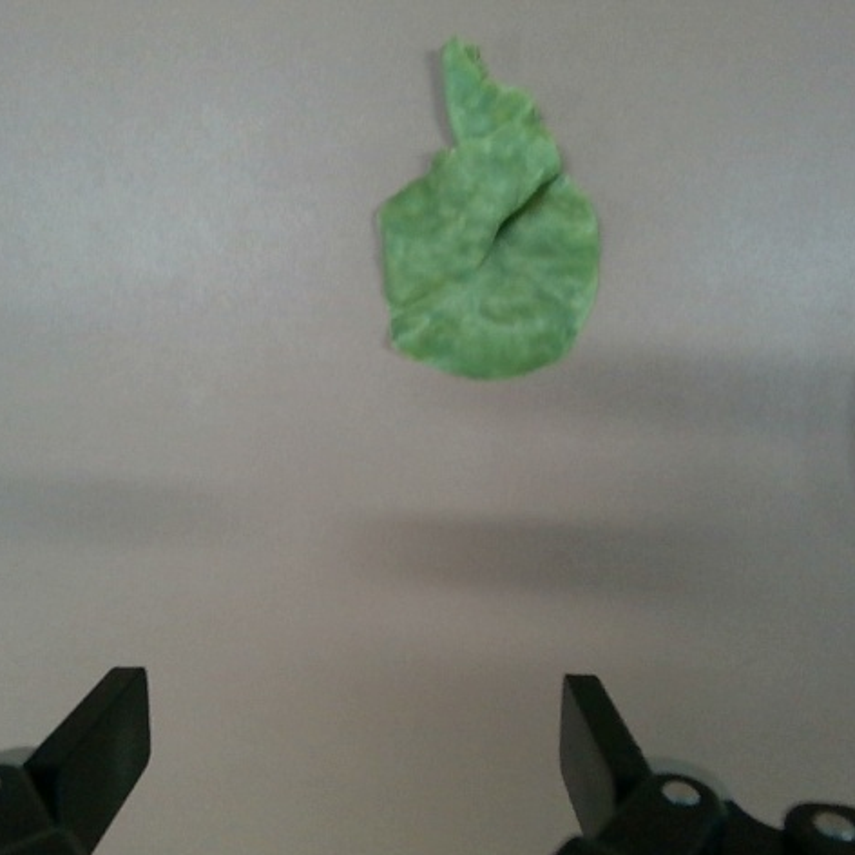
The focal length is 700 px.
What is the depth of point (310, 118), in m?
0.314
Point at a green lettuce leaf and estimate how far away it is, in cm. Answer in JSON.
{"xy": [493, 236], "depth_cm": 31.5}
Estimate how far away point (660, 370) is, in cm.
33.5
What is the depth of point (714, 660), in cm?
36.6
